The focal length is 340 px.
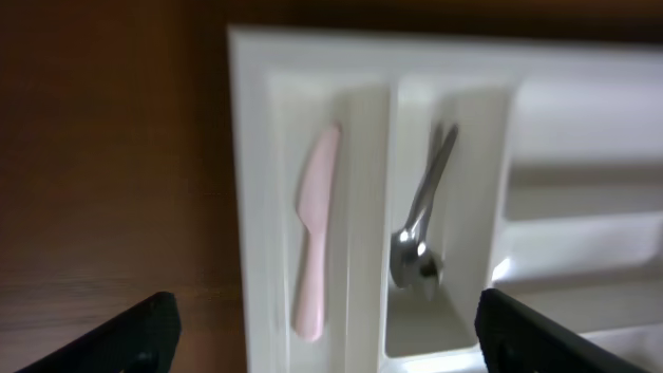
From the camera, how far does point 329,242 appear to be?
268 mm

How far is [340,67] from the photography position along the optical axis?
0.653 ft

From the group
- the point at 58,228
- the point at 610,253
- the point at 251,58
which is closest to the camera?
the point at 251,58

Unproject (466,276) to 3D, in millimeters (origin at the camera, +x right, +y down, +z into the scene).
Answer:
(106, 71, 269)

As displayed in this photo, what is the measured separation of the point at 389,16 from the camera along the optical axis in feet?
0.806

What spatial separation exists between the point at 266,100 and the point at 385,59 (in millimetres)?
74

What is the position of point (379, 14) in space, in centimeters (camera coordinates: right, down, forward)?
(3.4, -12.3, 24.4)

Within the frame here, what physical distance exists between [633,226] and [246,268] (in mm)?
365

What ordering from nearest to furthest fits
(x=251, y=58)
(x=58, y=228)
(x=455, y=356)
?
(x=251, y=58)
(x=58, y=228)
(x=455, y=356)

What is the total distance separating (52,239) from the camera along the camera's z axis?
235 millimetres

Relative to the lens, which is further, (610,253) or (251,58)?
(610,253)

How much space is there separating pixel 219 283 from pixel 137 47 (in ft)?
0.575

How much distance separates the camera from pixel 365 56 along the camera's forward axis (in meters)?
0.199

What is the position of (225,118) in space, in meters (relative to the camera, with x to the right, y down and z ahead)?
(-0.074, -0.047, 0.240)

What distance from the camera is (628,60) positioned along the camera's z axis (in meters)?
0.232

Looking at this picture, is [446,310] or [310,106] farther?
[446,310]

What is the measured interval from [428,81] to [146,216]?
0.215 metres

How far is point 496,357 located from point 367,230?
17.9cm

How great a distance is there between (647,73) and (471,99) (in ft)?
0.396

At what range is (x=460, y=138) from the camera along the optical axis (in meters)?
0.265

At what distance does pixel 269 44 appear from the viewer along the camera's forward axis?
18.8 centimetres

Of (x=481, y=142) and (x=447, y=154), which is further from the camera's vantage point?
(x=447, y=154)

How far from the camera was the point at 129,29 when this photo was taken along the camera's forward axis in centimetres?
21.7
